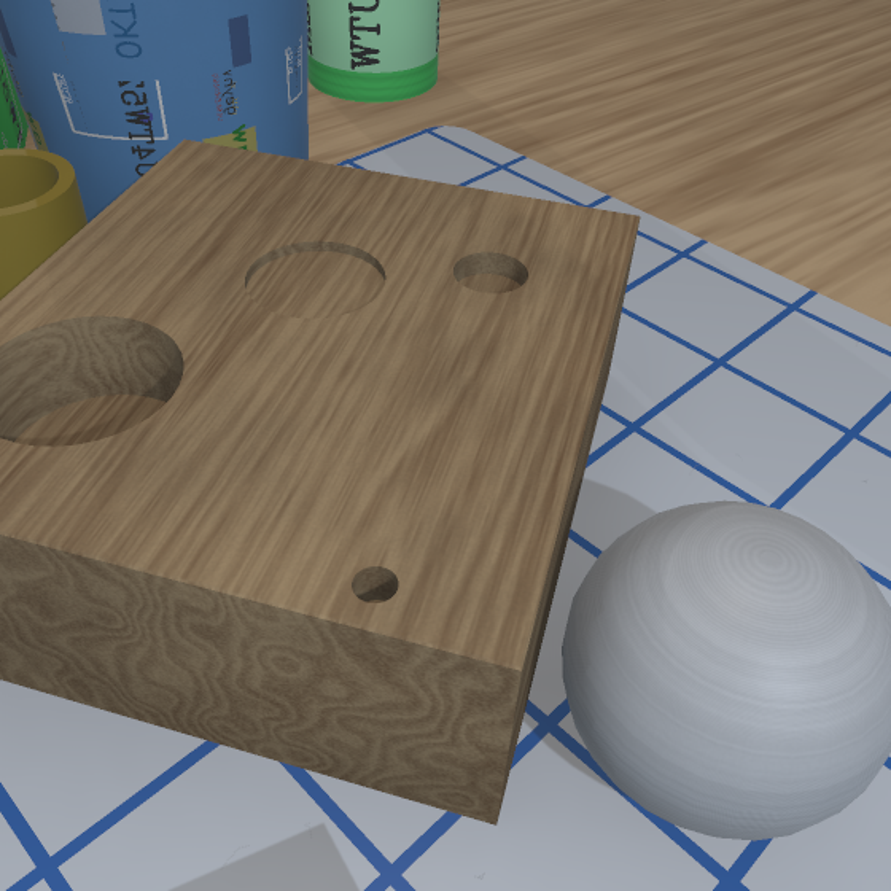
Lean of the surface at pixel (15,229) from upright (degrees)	0
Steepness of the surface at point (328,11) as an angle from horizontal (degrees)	90
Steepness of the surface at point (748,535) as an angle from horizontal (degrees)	10
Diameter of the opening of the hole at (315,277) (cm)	3.7
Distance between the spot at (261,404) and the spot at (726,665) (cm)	11.0
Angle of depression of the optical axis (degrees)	43
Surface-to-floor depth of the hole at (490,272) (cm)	0.7
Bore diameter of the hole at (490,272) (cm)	2.0
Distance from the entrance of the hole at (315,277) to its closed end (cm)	0.3
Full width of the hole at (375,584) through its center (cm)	0.9
